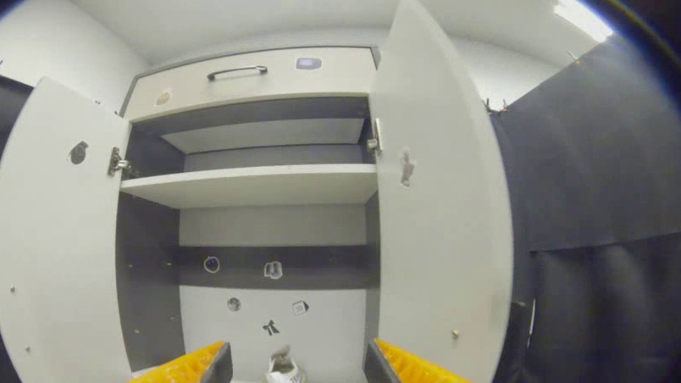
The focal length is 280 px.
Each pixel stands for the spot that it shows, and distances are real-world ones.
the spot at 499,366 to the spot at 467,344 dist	114.2 centimetres
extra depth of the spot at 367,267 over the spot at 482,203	48.0 centimetres
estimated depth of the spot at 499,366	78.1 centimetres
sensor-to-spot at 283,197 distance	57.7 centimetres
